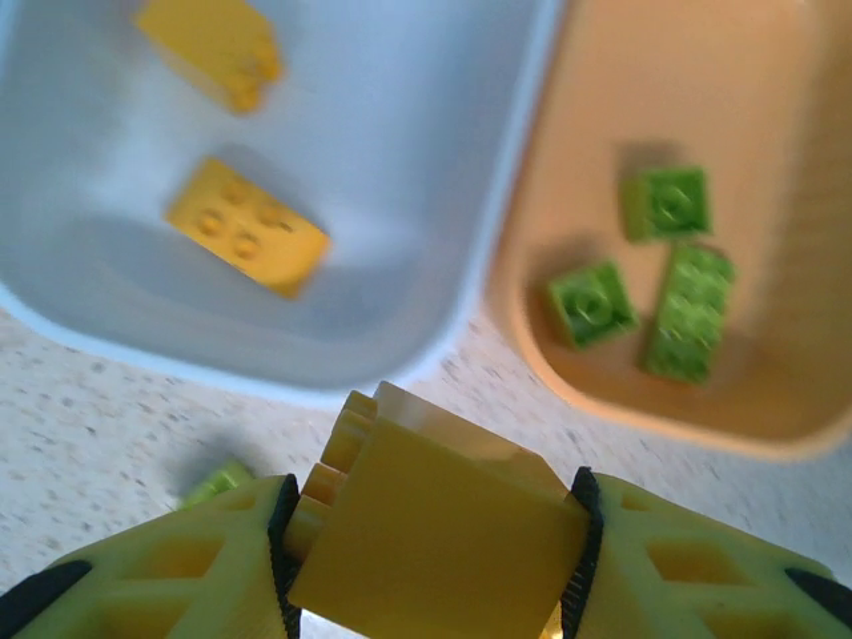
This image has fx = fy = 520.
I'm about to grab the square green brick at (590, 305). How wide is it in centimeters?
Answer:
3.4 centimetres
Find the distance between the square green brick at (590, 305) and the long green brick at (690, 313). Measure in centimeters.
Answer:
5.7 centimetres
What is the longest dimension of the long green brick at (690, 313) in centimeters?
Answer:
6.5 centimetres
